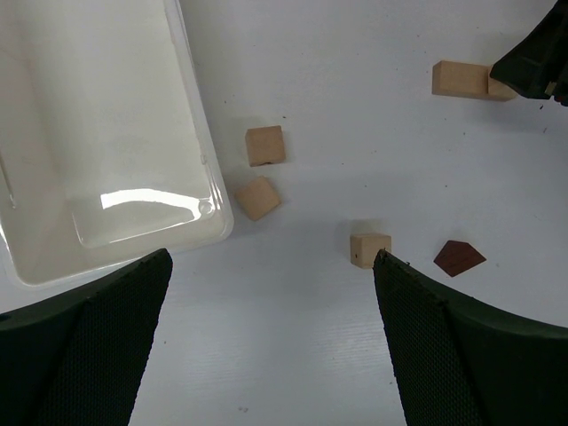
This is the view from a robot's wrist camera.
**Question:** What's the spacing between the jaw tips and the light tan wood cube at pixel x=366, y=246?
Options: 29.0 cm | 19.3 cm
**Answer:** 19.3 cm

